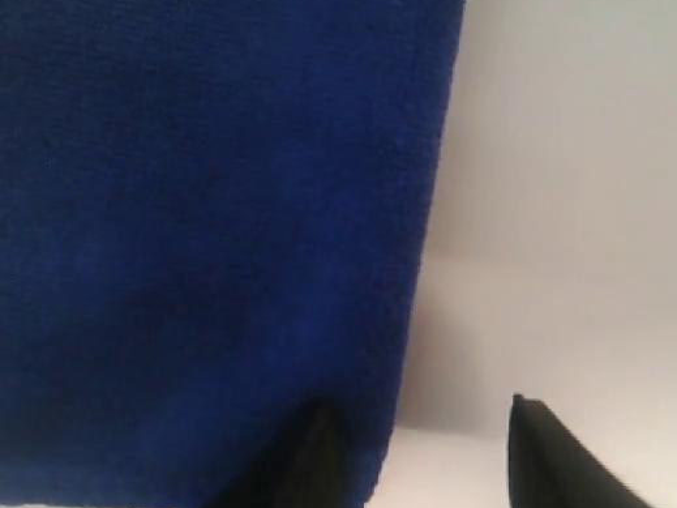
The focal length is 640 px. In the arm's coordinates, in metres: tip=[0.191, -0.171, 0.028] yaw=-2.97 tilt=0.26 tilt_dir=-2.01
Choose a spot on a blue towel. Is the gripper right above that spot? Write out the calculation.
Blue towel: at (218, 154)
Where the gripper would land: (415, 426)
Gap right in the image ≈ -0.035 m
Gap up in the image ≈ 0.054 m
Image right, in the arm's axes = (cos(yaw), sin(yaw)) = (cos(-2.97), sin(-2.97)) = (-0.985, -0.171)
Image up, in the arm's axes = (-sin(yaw), cos(yaw)) = (0.171, -0.985)
Move = gap right × image right + gap up × image up = -0.035 × (-0.985, -0.171) + 0.054 × (0.171, -0.985) = (0.044, -0.047) m
Target = tip + move = (0.191, -0.171) + (0.044, -0.047) = (0.235, -0.218) m
Distance to move = √(0.044² + (-0.047)²) = 0.064 m
Lined up (within 0.02 m)? 0.064 ≥ 0.02, so no
